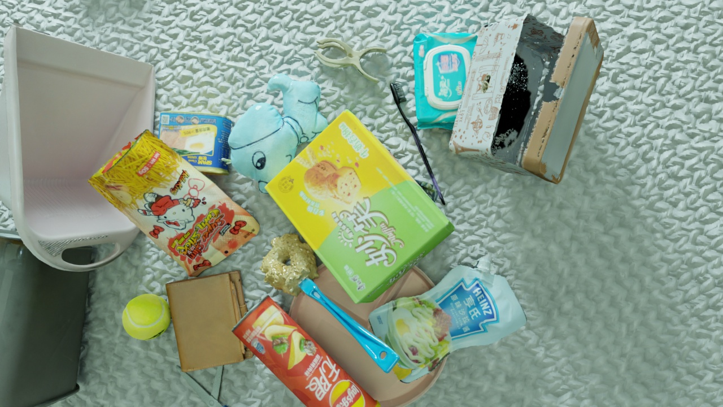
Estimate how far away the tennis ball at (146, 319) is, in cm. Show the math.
Edge pixels: (121, 316), (171, 316)
Actual size across the line of sight ≈ 7.1 cm
Size in pixels = 171 − 121 = 50 px
Focal length ≈ 520 px
Depth = focal length × actual size ÷ size in pixels = 520 × 7.1 ÷ 50 = 73.8 cm
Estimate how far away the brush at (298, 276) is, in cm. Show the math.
Edge pixels: (265, 256), (399, 358)
Actual size across the line of sight ≈ 22.2 cm
Size in pixels = √((399 − 265)² + (358 − 256)²) = 168 px
Depth = focal length × actual size ÷ size in pixels = 520 × 22.2 ÷ 168 = 68.7 cm
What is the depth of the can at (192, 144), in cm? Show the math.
Edge pixels: (158, 126), (232, 126)
Actual size across the line of sight ≈ 10.6 cm
Size in pixels = 232 − 158 = 74 px
Depth = focal length × actual size ÷ size in pixels = 520 × 10.6 ÷ 74 = 74.5 cm
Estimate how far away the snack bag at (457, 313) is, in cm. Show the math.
Edge pixels: (392, 370), (519, 304)
Actual size across the line of sight ≈ 19.1 cm
Size in pixels = √((519 − 392)² + (370 − 304)²) = 143 px
Depth = focal length × actual size ÷ size in pixels = 520 × 19.1 ÷ 143 = 69.5 cm
